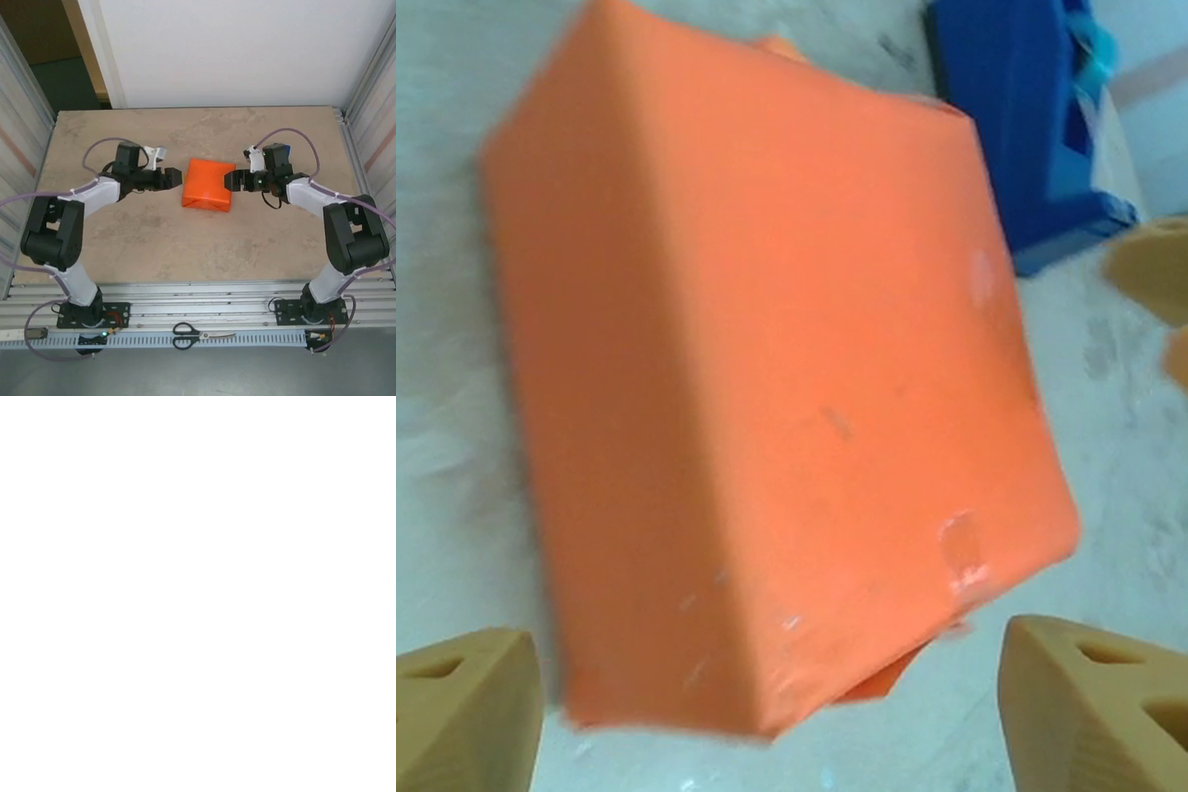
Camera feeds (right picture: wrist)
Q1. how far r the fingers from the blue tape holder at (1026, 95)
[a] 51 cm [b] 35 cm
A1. b

